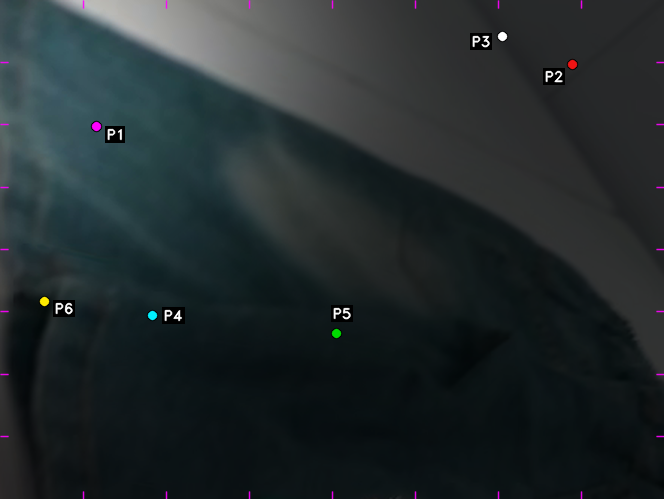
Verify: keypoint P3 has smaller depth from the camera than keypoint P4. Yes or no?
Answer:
no
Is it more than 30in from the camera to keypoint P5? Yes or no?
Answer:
no
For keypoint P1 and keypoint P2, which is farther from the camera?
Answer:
keypoint P2
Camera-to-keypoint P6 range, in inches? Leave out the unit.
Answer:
10.5
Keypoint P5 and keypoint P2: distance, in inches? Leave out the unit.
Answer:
32.8
